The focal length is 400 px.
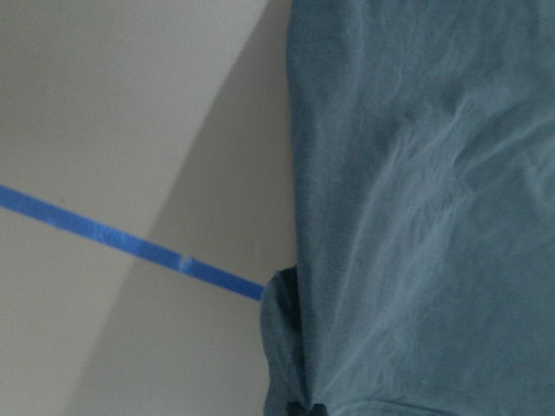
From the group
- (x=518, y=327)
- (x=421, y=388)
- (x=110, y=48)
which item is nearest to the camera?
(x=110, y=48)

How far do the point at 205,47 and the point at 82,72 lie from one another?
0.065m

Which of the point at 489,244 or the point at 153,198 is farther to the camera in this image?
the point at 489,244

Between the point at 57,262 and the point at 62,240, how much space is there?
12 millimetres

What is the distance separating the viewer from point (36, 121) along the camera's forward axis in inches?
7.82

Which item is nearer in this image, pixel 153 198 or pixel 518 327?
pixel 153 198

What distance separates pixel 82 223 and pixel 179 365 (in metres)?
0.099

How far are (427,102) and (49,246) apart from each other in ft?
0.752

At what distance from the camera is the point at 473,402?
0.971 feet

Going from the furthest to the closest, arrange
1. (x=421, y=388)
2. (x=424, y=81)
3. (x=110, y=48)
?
(x=421, y=388) > (x=424, y=81) > (x=110, y=48)

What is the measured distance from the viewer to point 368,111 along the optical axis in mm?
233

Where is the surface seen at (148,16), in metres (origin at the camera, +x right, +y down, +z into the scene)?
(-0.068, -0.103, 0.212)

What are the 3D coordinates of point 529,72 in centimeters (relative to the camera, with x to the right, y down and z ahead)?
(17.5, -9.6, 28.0)

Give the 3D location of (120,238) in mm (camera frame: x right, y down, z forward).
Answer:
(-85, 15, 218)

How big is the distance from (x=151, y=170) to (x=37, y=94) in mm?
65

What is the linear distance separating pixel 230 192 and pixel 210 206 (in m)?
0.014

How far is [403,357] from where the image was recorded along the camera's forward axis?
0.275 meters

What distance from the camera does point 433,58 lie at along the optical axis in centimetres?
25.5

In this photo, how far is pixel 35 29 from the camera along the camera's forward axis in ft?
0.636

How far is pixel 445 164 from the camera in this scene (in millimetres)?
265

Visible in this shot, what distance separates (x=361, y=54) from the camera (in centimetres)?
23.3

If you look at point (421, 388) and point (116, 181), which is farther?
point (421, 388)

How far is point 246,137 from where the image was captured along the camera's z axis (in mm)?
239
